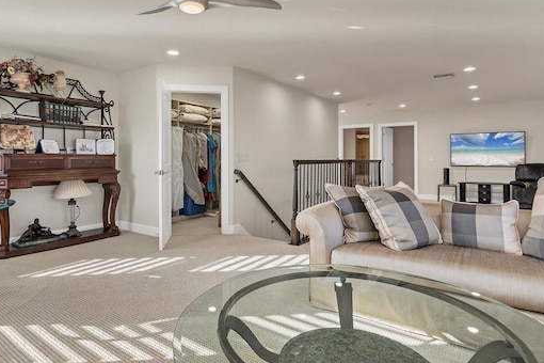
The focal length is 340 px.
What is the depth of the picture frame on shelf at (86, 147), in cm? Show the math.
Endpoints: (75, 146), (96, 146)
True size ≈ 28.2 cm
Size in the image = 96 - 75 = 21 px
Depth = focal length · true size / size in the image = 340 · 28.2 / 21 = 456.6 cm
